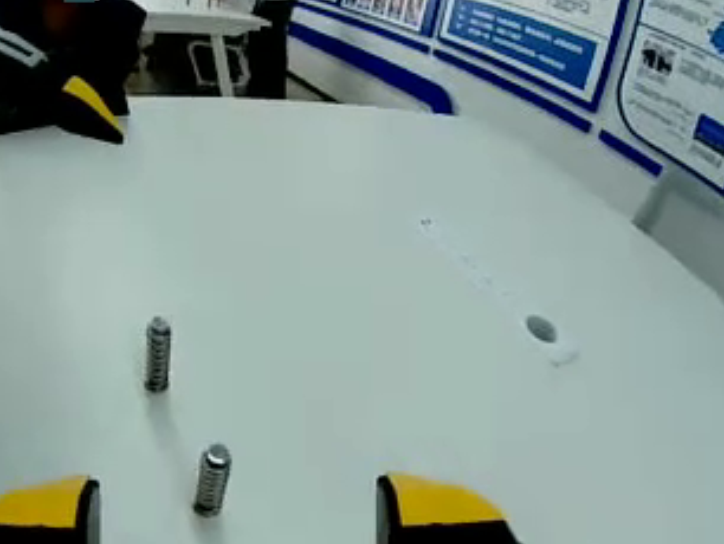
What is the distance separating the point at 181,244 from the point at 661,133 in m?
2.123

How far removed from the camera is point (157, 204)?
49.9 cm

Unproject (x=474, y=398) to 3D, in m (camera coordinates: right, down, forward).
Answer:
(0.095, 0.102, 0.394)

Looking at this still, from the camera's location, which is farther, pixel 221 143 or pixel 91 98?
pixel 221 143

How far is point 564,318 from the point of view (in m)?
0.543

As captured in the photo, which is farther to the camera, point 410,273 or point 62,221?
point 410,273

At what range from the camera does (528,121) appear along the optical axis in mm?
2447

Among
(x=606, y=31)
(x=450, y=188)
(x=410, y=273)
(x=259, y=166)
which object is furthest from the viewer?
(x=606, y=31)

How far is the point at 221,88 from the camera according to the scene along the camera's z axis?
2.236m

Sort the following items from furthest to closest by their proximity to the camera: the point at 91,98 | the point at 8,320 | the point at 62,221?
the point at 62,221
the point at 8,320
the point at 91,98

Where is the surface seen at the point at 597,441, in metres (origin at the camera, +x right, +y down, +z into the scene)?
(0.215, 0.146, 0.389)

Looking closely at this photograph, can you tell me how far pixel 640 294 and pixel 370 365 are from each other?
0.505m

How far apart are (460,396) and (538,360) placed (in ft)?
0.389

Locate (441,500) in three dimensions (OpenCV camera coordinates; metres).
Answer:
(0.018, 0.046, 0.093)

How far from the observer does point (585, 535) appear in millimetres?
302

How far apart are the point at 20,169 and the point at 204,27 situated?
1.836 metres

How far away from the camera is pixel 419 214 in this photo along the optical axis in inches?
25.88

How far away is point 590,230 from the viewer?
830 mm

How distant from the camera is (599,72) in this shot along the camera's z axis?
2.031m

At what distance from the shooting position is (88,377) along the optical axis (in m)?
0.292

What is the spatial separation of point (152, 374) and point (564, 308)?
462 mm

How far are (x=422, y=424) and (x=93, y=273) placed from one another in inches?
11.58

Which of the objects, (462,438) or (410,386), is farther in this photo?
(410,386)
